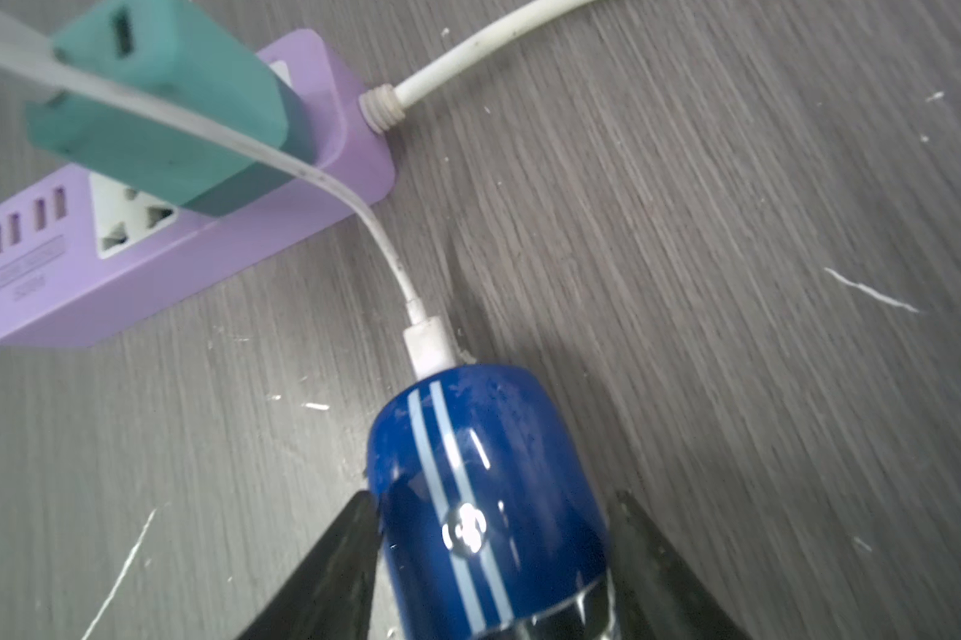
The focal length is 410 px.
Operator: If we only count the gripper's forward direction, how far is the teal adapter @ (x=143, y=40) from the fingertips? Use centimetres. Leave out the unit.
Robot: 3.2
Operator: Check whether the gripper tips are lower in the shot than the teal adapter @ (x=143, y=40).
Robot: Yep
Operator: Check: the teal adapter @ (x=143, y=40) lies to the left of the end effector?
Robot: Yep
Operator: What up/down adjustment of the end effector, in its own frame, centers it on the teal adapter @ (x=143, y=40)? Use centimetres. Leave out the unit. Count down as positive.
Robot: -9.0
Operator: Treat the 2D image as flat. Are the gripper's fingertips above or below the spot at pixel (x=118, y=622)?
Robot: Above
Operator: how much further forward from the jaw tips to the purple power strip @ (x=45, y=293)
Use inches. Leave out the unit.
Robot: 2.3
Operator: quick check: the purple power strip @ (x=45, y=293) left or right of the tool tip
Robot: left
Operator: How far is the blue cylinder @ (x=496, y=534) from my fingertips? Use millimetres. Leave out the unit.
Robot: 16
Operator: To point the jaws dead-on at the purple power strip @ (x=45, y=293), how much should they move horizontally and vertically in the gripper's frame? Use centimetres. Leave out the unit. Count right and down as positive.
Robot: -15.7, -2.0
